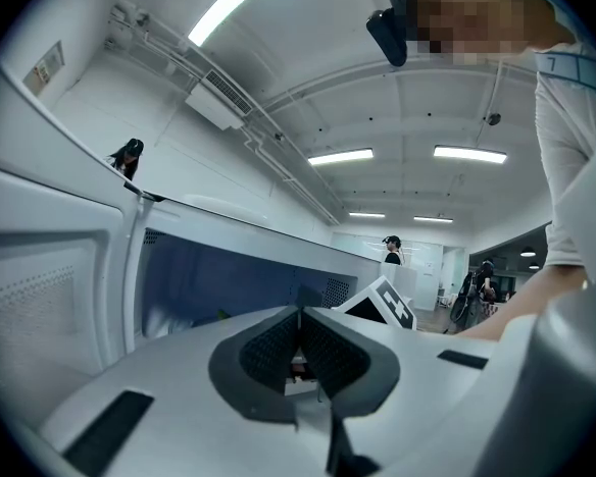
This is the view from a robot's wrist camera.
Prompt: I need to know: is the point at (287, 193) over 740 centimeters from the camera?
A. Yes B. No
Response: B

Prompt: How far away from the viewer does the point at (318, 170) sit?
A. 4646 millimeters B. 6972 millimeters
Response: A

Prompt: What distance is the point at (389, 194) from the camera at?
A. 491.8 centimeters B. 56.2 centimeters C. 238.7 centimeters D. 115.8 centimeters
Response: A

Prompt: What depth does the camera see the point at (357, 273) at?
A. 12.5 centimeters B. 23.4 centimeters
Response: B

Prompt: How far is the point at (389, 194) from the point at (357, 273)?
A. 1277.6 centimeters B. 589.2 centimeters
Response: B

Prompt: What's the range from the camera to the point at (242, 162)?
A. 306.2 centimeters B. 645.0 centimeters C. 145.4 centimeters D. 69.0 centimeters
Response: A

